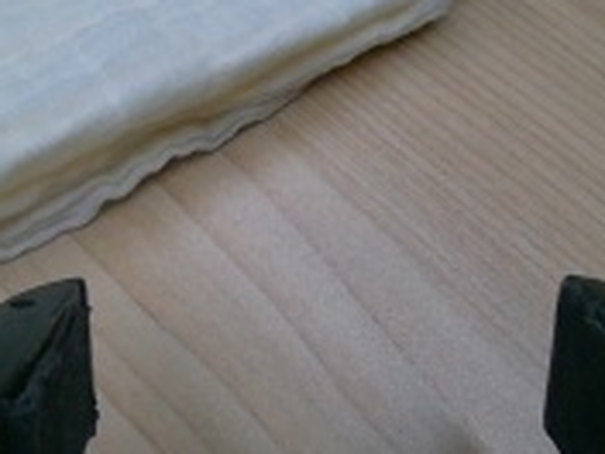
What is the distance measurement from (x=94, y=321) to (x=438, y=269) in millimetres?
62

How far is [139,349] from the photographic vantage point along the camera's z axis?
12.6 centimetres

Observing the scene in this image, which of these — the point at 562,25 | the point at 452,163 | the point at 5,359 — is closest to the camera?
the point at 5,359

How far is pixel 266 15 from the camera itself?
156mm

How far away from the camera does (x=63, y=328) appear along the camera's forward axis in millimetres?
82

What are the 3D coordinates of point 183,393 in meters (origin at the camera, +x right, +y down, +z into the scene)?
(-0.020, 0.028, 0.122)

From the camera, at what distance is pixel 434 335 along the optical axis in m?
0.131

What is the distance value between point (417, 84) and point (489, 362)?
0.206 feet

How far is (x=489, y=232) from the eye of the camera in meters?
0.143

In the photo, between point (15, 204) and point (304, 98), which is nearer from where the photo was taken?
point (15, 204)

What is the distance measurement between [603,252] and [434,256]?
0.103 ft

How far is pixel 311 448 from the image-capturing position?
119mm

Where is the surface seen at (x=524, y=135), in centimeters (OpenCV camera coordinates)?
(4.5, -1.8, 15.5)

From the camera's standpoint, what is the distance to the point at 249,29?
6.01 inches

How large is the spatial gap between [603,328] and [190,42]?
0.320ft

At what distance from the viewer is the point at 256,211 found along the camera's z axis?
14.2 centimetres

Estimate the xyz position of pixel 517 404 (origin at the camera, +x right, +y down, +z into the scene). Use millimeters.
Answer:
(36, 30, 125)

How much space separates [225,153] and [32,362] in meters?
0.082

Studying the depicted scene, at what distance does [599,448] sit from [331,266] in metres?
0.061

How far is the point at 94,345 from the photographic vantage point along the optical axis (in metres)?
0.126

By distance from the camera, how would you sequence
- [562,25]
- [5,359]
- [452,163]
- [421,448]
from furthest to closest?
[562,25] → [452,163] → [421,448] → [5,359]

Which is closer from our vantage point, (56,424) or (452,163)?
(56,424)

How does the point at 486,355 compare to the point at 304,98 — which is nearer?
the point at 486,355
